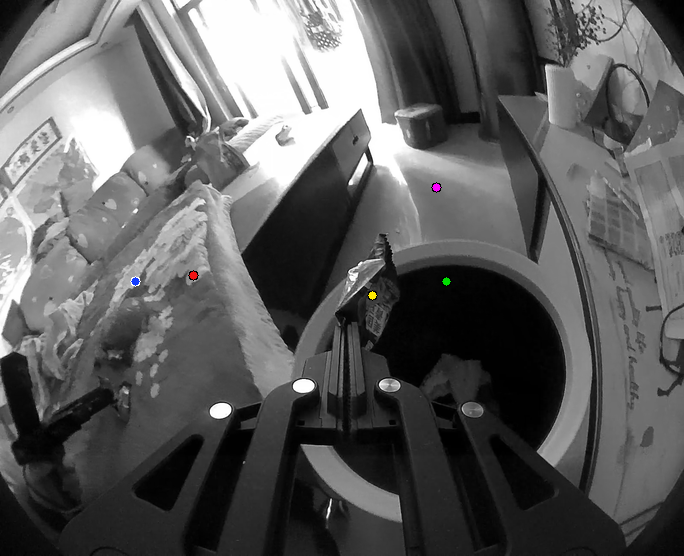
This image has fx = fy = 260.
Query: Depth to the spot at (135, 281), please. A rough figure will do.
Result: about 39 cm
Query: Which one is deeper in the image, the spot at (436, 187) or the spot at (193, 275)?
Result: the spot at (436, 187)
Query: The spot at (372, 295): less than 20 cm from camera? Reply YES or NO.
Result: YES
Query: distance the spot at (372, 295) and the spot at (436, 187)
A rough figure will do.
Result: about 125 cm
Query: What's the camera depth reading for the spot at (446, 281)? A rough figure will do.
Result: about 28 cm
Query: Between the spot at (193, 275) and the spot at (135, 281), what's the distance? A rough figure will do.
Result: about 22 cm
